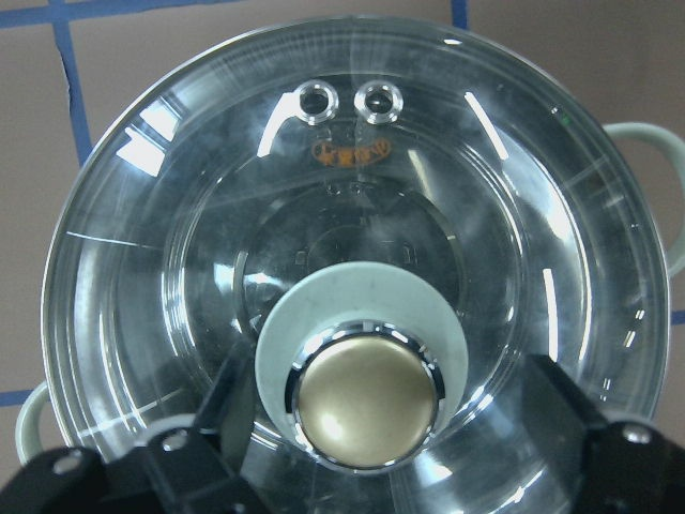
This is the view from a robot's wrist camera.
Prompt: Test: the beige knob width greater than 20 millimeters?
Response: yes

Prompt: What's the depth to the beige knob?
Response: Looks like 135 millimeters.

